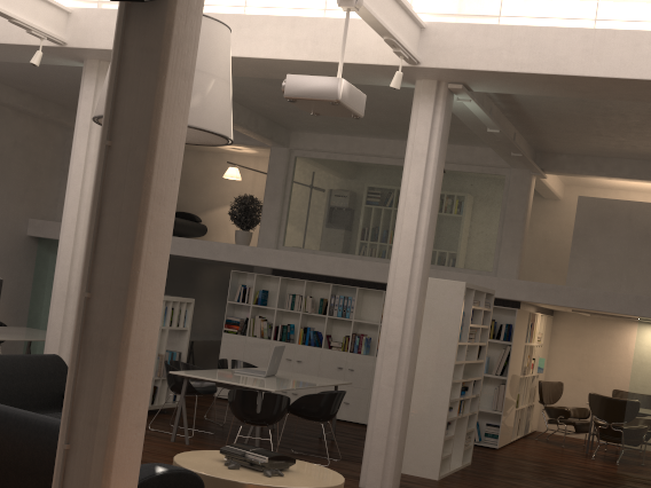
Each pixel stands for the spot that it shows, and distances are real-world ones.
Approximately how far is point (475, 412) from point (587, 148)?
16.6ft

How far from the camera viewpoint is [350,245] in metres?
19.5

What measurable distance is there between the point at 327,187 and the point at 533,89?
8108 mm

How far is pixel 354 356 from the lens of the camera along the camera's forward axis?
1855 centimetres

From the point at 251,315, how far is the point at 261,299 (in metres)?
0.37

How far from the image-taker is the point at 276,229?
1987cm

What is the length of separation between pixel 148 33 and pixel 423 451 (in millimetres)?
8690

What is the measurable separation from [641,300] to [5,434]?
466 inches

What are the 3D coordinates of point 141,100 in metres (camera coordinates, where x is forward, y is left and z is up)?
(6.33, 1.13, 0.88)

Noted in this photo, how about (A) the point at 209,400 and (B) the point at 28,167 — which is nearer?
(A) the point at 209,400

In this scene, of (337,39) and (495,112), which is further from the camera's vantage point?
(495,112)

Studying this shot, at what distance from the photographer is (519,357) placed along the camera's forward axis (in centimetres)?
1836

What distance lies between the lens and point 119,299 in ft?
20.5

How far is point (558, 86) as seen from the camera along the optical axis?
38.4ft

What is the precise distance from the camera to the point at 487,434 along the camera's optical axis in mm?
17859

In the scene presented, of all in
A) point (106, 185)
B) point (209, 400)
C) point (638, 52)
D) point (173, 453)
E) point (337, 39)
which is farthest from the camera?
point (209, 400)

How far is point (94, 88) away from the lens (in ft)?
45.9

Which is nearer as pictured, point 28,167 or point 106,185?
point 106,185

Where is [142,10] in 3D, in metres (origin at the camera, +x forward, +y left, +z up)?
(6.39, 1.13, 1.43)

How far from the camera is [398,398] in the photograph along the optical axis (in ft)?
39.8

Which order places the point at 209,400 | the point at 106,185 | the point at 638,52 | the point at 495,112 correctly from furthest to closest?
the point at 209,400 → the point at 495,112 → the point at 638,52 → the point at 106,185

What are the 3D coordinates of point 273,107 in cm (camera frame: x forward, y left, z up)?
(1756, 89, 233)

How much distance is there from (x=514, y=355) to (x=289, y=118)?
5.84 meters
